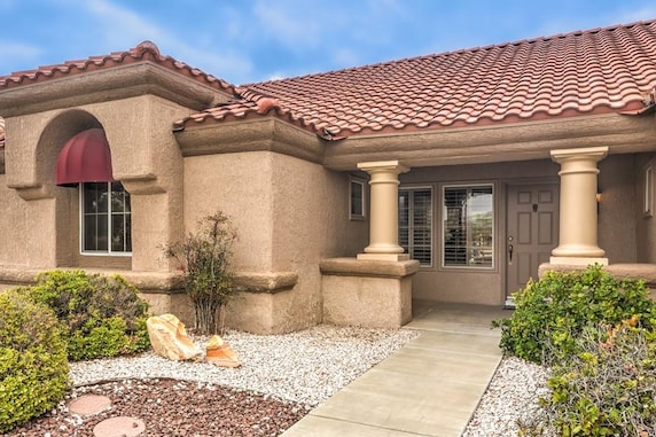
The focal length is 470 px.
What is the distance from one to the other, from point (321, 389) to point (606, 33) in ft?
41.3

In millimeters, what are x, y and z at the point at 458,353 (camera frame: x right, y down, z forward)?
(1842, 1918, 6735)

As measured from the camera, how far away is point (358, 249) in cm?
1055

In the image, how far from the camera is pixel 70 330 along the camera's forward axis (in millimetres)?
6135

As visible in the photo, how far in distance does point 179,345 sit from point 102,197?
453 cm

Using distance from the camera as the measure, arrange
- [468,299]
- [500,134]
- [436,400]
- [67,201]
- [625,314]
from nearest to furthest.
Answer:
[436,400] < [625,314] < [500,134] < [67,201] < [468,299]

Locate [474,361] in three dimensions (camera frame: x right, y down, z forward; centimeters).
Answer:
(194, 190, 632)

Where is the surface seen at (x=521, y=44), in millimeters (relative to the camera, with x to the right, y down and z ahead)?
(5425, -4894, 13537)

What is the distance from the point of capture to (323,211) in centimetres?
918

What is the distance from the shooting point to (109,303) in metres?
6.65

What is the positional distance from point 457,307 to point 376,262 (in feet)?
9.44

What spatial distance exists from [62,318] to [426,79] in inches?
369

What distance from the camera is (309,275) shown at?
8690mm

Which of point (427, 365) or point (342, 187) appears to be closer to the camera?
point (427, 365)

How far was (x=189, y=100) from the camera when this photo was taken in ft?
27.9

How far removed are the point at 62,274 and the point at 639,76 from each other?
991 cm

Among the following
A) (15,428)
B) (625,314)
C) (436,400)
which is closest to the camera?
(15,428)

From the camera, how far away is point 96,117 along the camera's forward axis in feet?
26.8

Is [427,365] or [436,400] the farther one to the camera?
[427,365]

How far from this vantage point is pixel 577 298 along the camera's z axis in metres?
6.07

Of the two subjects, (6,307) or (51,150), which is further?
(51,150)

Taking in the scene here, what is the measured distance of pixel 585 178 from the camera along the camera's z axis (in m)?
7.50

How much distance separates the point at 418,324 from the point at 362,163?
314 cm
